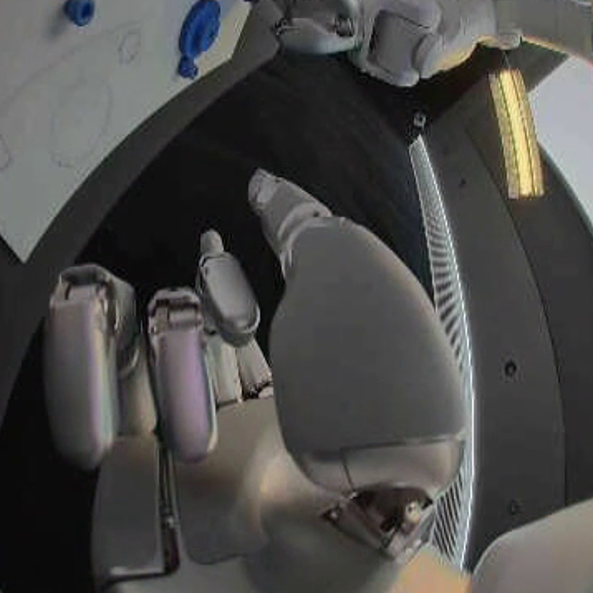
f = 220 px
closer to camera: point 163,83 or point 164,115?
point 163,83
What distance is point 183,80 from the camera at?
208 mm
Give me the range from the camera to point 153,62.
136 mm
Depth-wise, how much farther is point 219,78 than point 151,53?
198 mm
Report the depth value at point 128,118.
156 mm
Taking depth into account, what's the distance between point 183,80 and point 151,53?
93 mm
